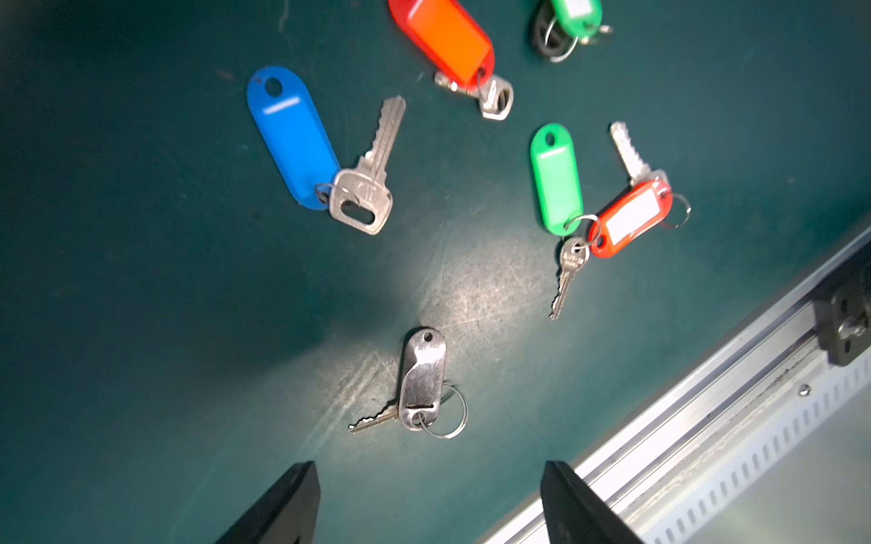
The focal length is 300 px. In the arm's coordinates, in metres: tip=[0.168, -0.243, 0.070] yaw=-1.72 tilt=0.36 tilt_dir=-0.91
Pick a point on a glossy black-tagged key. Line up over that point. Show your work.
Glossy black-tagged key: at (420, 377)
Spot straight below the gripper: (401, 369)
Offset right in the picture ≈ 0.009 m
Offset up in the picture ≈ -0.005 m
Picture right, in the arm's axes = (cos(yaw), sin(yaw)) = (cos(-1.72), sin(-1.72)) = (-0.149, -0.989)
Picture up, in the arm's axes = (-sin(yaw), cos(yaw)) = (0.989, -0.149)
Move = offset right · picture right + offset up · picture up = 0.009 · (-0.149, -0.989) + (-0.005) · (0.989, -0.149) = (-0.006, -0.008) m
New position = tip + move = (0.168, -0.243) + (-0.006, -0.008) = (0.162, -0.251) m
Distance to move = √((-0.006)² + (-0.008)²) = 0.010 m
Lined up before the move (within 0.02 m)? 0.010 < 0.02, so yes
